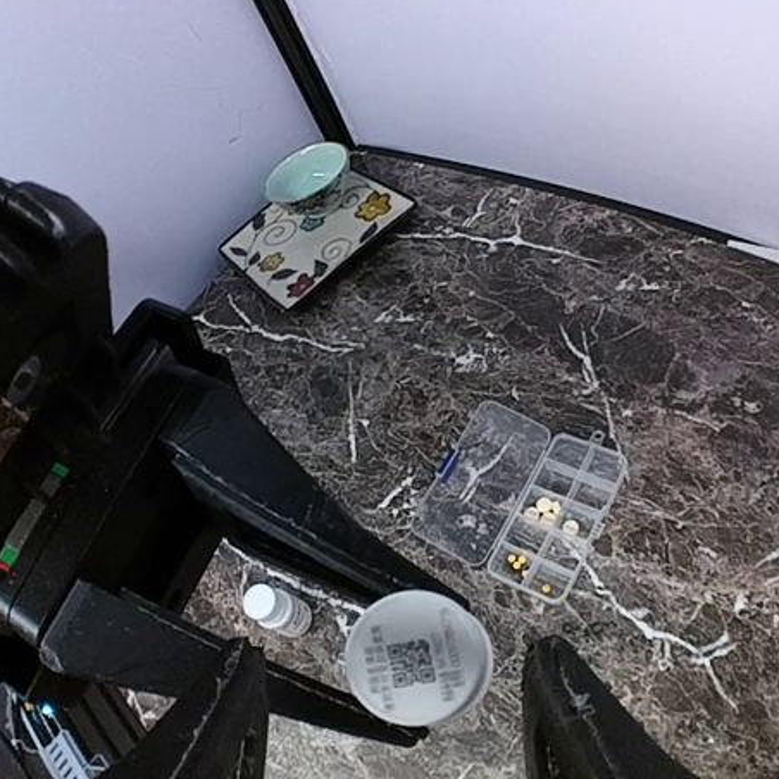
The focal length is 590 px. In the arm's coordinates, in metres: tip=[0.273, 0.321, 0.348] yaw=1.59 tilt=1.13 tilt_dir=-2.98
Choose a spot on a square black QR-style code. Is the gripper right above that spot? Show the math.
Square black QR-style code: at (411, 659)
Spot straight below the gripper: (400, 669)
Gap right in the picture ≈ 0.002 m
Gap up in the picture ≈ 0.002 m
Picture right, in the arm's axes = (cos(yaw), sin(yaw)) = (cos(1.59), sin(1.59)) = (-0.019, 1.000)
Picture up, in the arm's axes = (-sin(yaw), cos(yaw)) = (-1.000, -0.019)
Move = gap right × picture right + gap up × picture up = 0.002 × (-0.019, 1.000) + 0.002 × (-1.000, -0.019) = (-0.002, 0.002) m
Goal = tip + move = (0.273, 0.321) + (-0.002, 0.002) = (0.271, 0.323) m
Distance to move = √((-0.002)² + 0.002²) = 0.003 m
Lined up (within 0.02 m)? 0.003 < 0.02, so yes
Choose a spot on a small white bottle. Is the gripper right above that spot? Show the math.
Small white bottle: at (273, 607)
Spot straight below the gripper: (400, 669)
Gap right in the picture ≈ -0.186 m
Gap up in the picture ≈ 0.096 m
Picture right, in the arm's axes = (cos(yaw), sin(yaw)) = (cos(1.59), sin(1.59)) = (-0.019, 1.000)
Picture up, in the arm's axes = (-sin(yaw), cos(yaw)) = (-1.000, -0.019)
Move = gap right × picture right + gap up × picture up = -0.186 × (-0.019, 1.000) + 0.096 × (-1.000, -0.019) = (-0.092, -0.188) m
Goal = tip + move = (0.273, 0.321) + (-0.092, -0.188) = (0.181, 0.133) m
Distance to move = √((-0.092)² + (-0.188)²) = 0.209 m
Lined up (within 0.02 m)? 0.209 ≥ 0.02, so no
